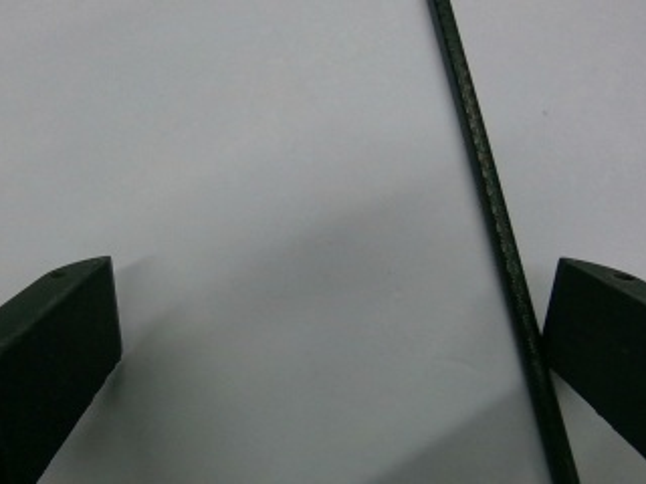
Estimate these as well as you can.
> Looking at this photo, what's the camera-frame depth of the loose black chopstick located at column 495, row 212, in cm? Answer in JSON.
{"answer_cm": 11.7}
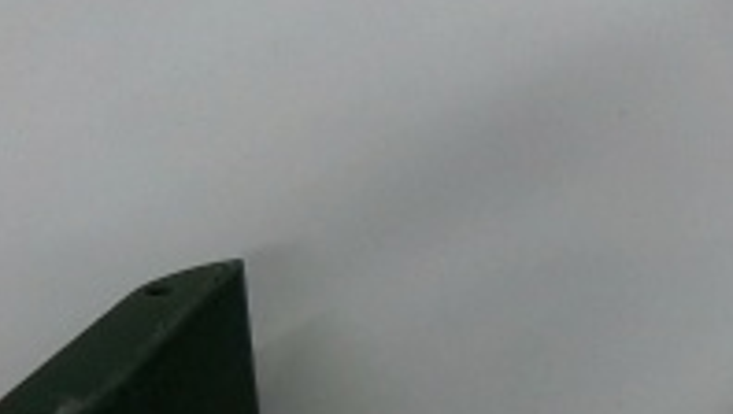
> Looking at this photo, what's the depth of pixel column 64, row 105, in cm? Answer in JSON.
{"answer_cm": 12.7}
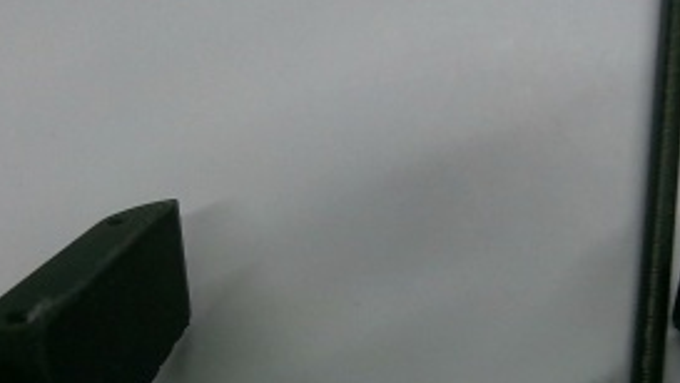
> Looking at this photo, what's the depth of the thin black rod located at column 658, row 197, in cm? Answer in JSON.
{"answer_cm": 10.5}
